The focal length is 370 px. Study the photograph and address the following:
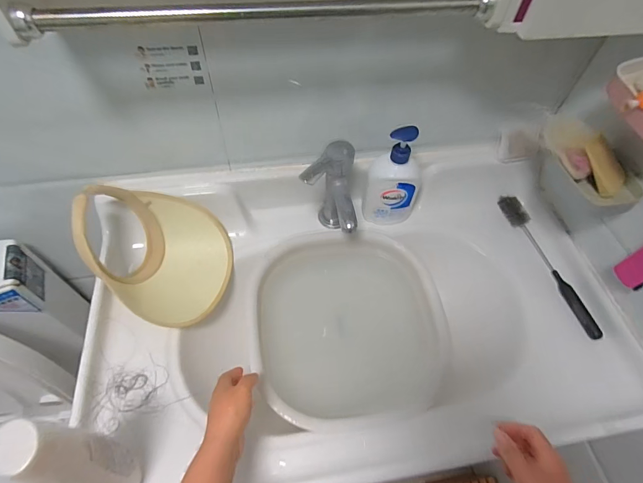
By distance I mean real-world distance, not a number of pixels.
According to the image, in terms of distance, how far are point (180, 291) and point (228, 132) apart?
266mm

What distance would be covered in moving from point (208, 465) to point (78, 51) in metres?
0.501

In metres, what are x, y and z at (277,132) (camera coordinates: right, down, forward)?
(-0.073, -0.181, 0.614)

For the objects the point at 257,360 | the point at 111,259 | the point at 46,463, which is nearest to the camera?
the point at 46,463

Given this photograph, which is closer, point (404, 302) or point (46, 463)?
point (46, 463)

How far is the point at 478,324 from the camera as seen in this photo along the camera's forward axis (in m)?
0.656

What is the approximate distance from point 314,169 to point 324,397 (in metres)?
0.349

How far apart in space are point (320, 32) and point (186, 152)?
0.284 metres

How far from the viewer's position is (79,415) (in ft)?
1.554

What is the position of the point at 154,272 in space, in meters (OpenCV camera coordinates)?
(-0.272, 0.051, 0.604)

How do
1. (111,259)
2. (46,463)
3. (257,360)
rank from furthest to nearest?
(111,259) > (257,360) > (46,463)

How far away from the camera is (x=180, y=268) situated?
0.631 meters

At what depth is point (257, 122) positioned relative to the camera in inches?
23.43

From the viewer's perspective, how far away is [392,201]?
640 mm

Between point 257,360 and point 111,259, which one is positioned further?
point 111,259

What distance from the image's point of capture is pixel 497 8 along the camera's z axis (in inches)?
16.02

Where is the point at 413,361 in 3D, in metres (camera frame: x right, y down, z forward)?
(0.146, 0.191, 0.593)

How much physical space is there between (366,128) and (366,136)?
0.045 feet

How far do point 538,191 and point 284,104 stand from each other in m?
0.485

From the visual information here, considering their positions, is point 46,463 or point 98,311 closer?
point 46,463

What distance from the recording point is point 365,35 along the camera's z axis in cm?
52.7

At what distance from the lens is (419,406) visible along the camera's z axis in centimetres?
55.0

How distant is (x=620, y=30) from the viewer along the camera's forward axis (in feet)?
1.599
